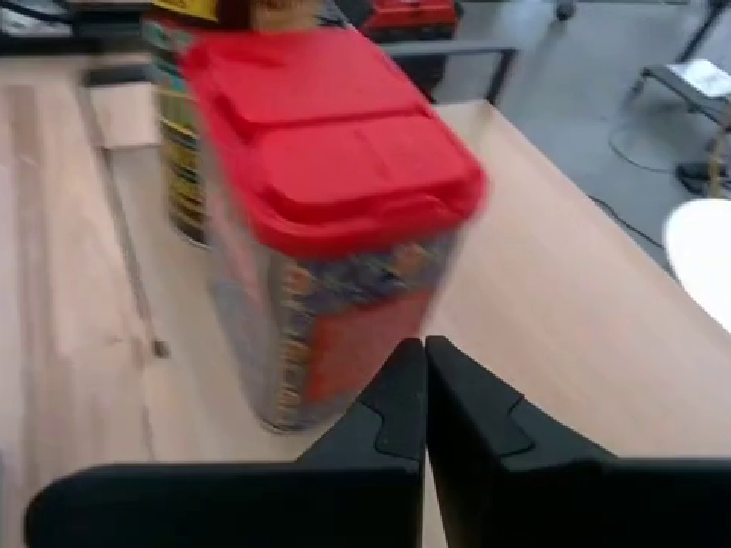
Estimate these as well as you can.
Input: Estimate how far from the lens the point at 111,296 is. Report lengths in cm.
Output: Its depth is about 33.0 cm.
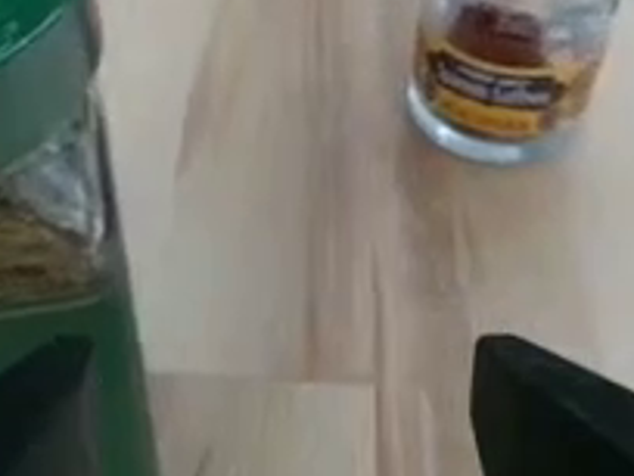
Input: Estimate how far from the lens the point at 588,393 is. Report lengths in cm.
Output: Its depth is about 9.2 cm.
